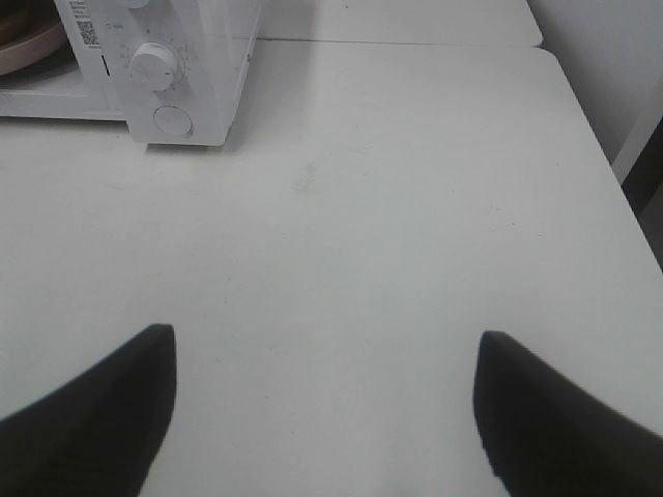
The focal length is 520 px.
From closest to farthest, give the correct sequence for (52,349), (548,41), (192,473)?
(192,473)
(52,349)
(548,41)

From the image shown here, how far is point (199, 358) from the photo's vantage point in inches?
15.09

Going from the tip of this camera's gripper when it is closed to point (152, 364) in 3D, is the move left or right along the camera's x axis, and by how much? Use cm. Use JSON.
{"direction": "left", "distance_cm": 3.4}

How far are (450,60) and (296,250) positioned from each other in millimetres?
357

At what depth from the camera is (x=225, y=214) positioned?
0.48 metres

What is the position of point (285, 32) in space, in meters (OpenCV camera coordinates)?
(-0.062, -0.265, 0.701)

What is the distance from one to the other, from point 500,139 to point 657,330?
0.24 meters

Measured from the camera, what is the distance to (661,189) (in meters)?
0.61

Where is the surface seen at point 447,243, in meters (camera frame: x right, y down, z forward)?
(0.102, 0.013, 0.456)

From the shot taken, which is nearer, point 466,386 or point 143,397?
point 143,397

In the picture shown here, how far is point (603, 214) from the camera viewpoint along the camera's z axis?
48.1cm

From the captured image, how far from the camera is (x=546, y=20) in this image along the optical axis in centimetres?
75.5

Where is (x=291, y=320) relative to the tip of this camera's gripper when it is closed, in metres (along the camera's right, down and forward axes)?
(-0.031, 0.040, 0.284)

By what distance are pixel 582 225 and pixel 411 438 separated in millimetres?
259

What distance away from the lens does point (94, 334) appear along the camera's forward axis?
397mm

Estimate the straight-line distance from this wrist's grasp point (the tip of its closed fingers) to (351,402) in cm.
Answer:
25.6

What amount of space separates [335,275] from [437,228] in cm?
10.7

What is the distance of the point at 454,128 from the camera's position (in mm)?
565

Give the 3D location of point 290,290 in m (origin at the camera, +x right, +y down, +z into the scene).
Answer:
(-0.033, 0.050, 0.423)

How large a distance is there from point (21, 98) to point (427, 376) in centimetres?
45.9

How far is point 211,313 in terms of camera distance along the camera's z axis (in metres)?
0.41

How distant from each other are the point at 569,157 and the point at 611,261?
0.14 m

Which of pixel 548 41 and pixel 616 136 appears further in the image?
pixel 548 41

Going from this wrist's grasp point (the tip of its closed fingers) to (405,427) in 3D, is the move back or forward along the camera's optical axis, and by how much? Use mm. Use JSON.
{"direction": "forward", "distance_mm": 229}

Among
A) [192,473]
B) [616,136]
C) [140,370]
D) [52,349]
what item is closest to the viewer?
[140,370]

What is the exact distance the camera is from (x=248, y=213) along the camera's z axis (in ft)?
1.58

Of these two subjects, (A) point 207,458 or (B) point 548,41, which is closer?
(A) point 207,458
